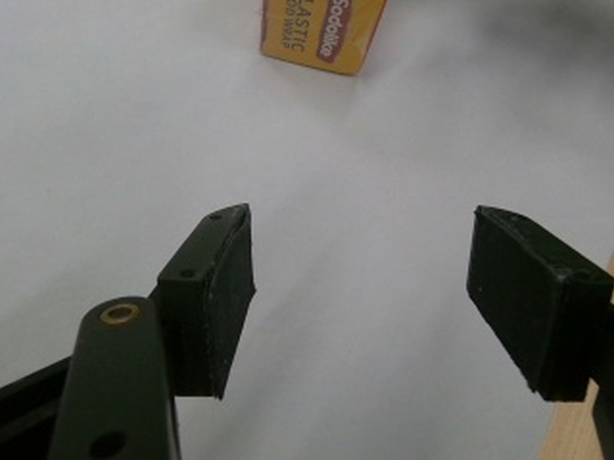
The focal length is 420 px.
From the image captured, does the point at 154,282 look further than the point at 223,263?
Yes

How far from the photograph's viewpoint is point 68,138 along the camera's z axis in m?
0.179

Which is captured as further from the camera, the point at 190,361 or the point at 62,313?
the point at 62,313

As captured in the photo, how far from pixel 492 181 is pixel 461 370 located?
0.316ft

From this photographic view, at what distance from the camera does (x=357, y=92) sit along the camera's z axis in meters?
0.215

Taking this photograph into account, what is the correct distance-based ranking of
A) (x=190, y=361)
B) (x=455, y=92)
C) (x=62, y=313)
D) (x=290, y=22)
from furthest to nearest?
(x=455, y=92) > (x=290, y=22) > (x=62, y=313) > (x=190, y=361)

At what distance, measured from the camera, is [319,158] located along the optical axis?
0.196 metres

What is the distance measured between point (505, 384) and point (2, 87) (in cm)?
24.8

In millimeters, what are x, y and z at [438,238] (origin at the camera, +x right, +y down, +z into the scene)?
(61, 4, 190)

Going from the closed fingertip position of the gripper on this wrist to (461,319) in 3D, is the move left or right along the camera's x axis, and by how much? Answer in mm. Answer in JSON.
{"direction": "right", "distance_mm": 53}

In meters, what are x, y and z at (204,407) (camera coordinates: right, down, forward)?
(-0.036, 0.063, 0.148)

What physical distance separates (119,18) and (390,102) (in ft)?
0.465

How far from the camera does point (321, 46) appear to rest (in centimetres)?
20.5

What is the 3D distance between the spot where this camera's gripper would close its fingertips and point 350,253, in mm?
69

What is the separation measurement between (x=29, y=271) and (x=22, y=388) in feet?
0.366

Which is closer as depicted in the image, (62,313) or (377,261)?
(62,313)

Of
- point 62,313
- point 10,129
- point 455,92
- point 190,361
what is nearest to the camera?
point 190,361

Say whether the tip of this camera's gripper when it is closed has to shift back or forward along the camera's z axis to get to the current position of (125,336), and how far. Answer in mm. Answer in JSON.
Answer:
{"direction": "back", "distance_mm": 47}

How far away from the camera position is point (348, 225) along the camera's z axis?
185 millimetres

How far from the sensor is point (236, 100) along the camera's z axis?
0.658 ft

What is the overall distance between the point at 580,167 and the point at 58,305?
0.841 ft

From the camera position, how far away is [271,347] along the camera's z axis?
0.523 ft

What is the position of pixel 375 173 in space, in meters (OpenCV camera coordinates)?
(0.033, -0.027, 0.198)

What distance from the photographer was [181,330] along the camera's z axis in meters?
0.072

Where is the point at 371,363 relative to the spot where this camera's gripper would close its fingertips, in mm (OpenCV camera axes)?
(12, 50, 52)

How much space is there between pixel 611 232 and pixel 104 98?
255 millimetres

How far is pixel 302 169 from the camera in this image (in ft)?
0.629
